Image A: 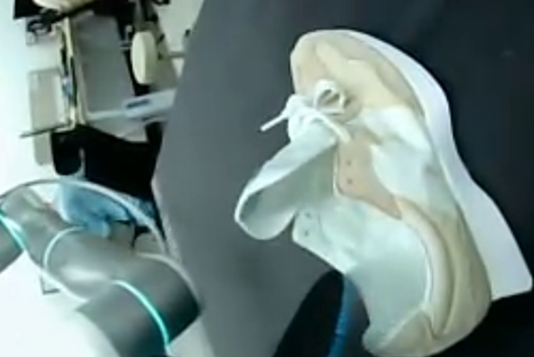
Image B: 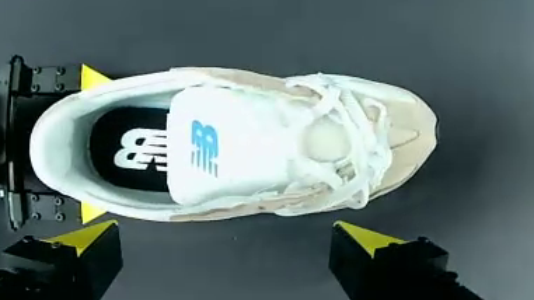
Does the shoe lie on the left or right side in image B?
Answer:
left
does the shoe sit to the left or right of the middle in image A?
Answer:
right
